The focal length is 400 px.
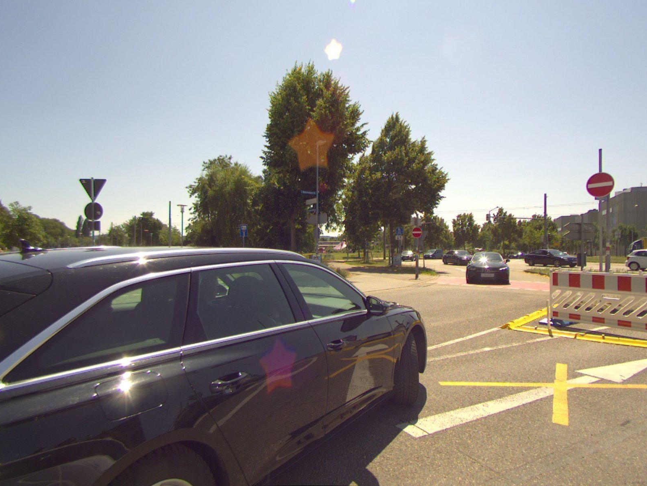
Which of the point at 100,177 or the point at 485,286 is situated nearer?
the point at 100,177

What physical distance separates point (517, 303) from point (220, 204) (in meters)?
35.5

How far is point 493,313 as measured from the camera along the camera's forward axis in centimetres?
909

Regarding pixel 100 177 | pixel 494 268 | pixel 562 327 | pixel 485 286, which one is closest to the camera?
pixel 562 327

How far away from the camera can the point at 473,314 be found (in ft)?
29.7

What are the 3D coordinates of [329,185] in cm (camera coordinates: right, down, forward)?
(39, -352, 2538)

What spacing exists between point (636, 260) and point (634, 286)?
27.0 metres

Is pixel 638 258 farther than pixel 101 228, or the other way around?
pixel 638 258

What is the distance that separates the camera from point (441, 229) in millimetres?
78343

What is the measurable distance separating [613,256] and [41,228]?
50512mm

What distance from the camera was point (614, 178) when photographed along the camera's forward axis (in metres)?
10.2

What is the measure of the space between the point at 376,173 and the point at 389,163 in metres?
1.40

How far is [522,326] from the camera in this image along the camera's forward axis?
25.3 feet

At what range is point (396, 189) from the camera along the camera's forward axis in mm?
29467

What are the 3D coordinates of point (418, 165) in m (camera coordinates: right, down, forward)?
(7.17, -5.66, 30.47)

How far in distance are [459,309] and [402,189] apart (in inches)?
807

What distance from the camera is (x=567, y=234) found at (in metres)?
24.6

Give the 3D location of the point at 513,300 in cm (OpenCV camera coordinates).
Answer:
(530, 155, 1127)

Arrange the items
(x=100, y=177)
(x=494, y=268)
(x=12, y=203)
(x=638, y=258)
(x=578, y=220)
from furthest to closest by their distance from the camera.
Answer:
(x=12, y=203), (x=638, y=258), (x=578, y=220), (x=494, y=268), (x=100, y=177)

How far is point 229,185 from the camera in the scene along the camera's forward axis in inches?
1604

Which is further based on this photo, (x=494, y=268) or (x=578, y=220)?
(x=578, y=220)

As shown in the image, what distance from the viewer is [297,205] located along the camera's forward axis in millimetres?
23364

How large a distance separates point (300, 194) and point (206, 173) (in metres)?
24.9
